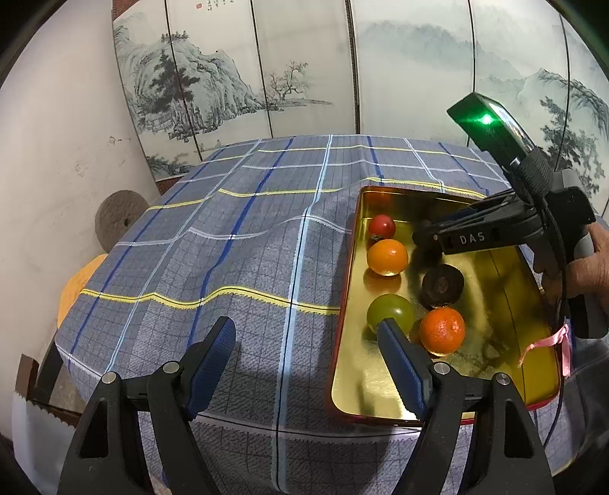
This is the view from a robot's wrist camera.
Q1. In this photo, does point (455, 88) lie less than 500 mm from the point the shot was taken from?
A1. No.

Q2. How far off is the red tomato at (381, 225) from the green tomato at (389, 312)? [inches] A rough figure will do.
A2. 4 in.

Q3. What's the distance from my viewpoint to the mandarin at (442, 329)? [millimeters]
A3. 143 mm.

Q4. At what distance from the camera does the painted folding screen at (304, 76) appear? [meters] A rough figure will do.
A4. 0.79 m.

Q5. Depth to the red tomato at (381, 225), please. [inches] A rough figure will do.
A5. 9 in.

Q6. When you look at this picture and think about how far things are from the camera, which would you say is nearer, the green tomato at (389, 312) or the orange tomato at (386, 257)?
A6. The green tomato.

